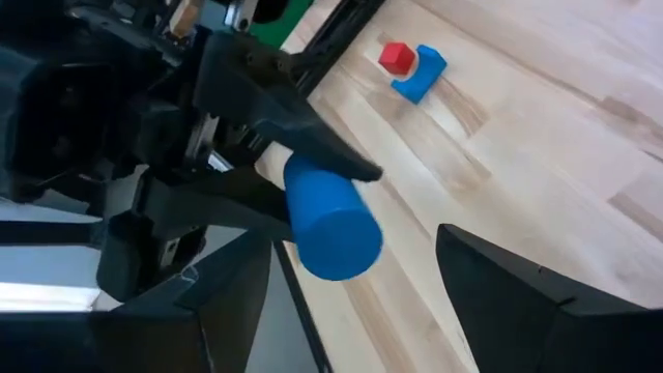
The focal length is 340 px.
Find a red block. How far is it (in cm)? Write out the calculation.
Location: (397, 57)
Edges: (382, 50), (411, 65)
Size in the image = sqrt((411 - 382)^2 + (65 - 50)^2) = 33 px
Actual size: about 4.2 cm
Distance = focal length * actual size / size in the image = 340 * 4.2 / 33 = 43.3 cm
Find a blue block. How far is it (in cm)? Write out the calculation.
Location: (412, 87)
Edges: (404, 95), (436, 51)
Size in the image = sqrt((436 - 404)^2 + (95 - 51)^2) = 54 px
Actual size: about 6.2 cm
Distance = focal length * actual size / size in the image = 340 * 6.2 / 54 = 39.0 cm
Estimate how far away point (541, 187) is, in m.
0.297
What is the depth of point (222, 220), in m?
0.152
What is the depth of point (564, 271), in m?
0.268
